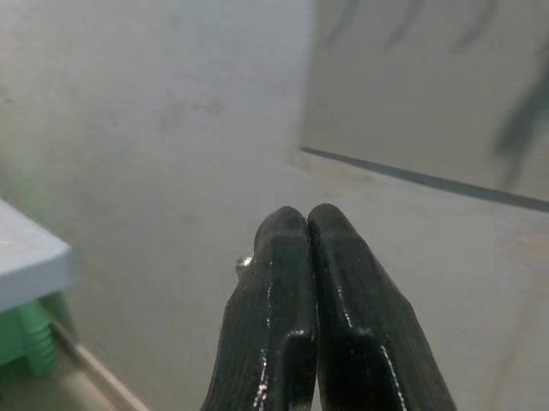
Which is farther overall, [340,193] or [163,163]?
[163,163]

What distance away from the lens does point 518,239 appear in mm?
305

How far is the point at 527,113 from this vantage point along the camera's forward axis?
0.282 m

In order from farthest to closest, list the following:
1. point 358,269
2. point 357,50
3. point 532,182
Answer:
point 357,50 → point 532,182 → point 358,269

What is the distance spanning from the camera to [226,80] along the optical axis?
47.4 cm

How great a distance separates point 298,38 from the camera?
397 mm

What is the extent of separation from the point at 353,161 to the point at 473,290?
0.175 m

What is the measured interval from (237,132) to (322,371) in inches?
17.35

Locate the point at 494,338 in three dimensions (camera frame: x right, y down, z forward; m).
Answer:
(0.214, 0.133, 0.334)

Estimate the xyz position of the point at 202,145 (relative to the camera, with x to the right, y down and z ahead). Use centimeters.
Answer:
(-10.4, -8.2, 52.6)

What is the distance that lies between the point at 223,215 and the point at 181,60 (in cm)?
23.6

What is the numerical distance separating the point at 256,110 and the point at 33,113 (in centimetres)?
74.9

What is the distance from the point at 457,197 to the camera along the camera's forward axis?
32.9cm

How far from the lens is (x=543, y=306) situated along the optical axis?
30.5 cm

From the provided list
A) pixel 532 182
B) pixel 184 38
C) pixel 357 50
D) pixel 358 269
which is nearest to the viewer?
pixel 358 269

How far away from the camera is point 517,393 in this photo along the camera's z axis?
334 millimetres

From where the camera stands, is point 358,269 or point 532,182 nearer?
point 358,269

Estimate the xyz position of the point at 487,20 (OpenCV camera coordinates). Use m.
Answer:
(0.176, -0.146, 0.285)

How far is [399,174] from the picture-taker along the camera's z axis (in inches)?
14.23

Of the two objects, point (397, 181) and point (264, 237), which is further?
point (397, 181)

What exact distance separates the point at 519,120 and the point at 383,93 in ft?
0.396

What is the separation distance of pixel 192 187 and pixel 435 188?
1.177 ft

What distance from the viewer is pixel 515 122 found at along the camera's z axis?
289 mm
